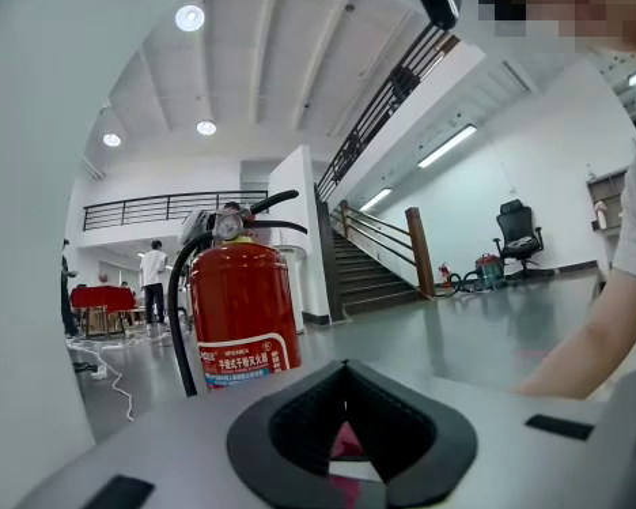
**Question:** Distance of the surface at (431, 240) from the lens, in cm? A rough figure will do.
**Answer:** about 379 cm

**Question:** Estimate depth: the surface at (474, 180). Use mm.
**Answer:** about 2708 mm

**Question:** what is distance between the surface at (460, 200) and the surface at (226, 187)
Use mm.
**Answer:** about 6076 mm

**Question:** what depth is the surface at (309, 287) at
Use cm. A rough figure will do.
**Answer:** about 218 cm

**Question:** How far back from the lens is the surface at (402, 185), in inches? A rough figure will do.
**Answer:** about 171 in

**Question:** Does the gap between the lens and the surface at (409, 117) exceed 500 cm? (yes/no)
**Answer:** no

